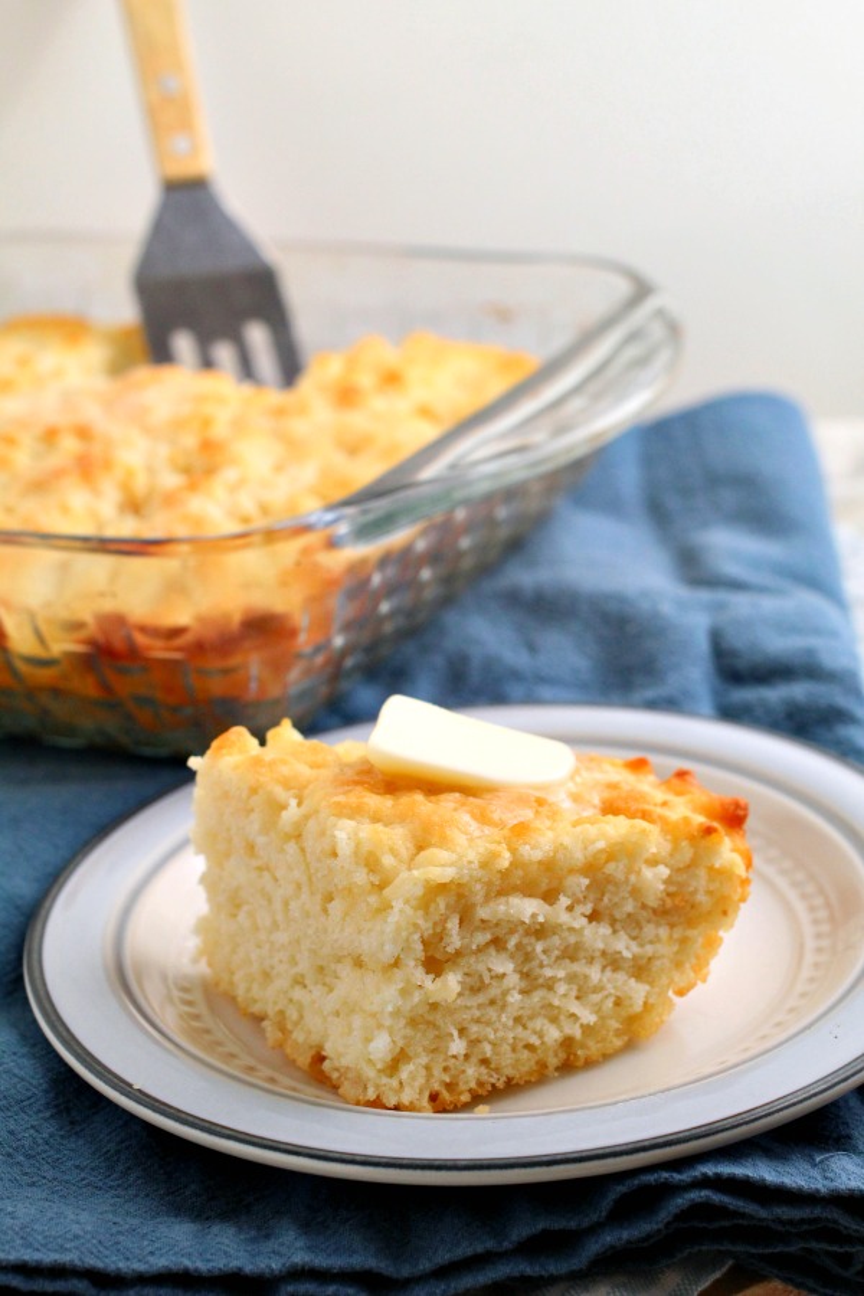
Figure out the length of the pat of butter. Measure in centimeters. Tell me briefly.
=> Somewhere around 3.2cm.
